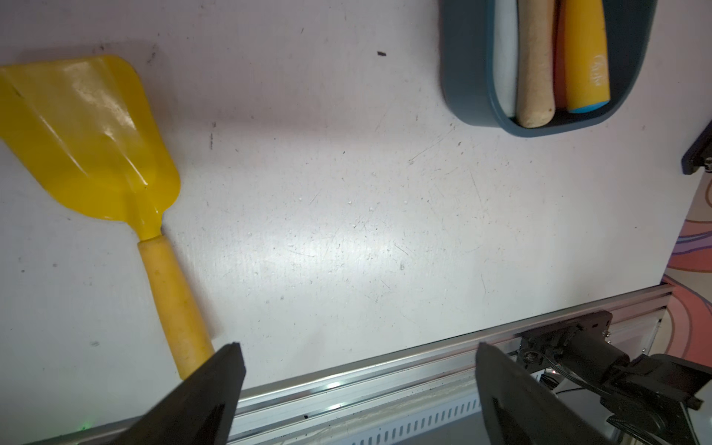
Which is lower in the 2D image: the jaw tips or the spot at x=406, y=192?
the jaw tips
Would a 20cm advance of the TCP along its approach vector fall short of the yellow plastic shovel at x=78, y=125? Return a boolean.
false
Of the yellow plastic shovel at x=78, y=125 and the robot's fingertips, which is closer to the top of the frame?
the yellow plastic shovel at x=78, y=125
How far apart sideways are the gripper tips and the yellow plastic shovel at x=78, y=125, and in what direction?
15.3cm left
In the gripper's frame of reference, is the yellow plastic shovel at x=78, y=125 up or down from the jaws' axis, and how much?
6.9cm up
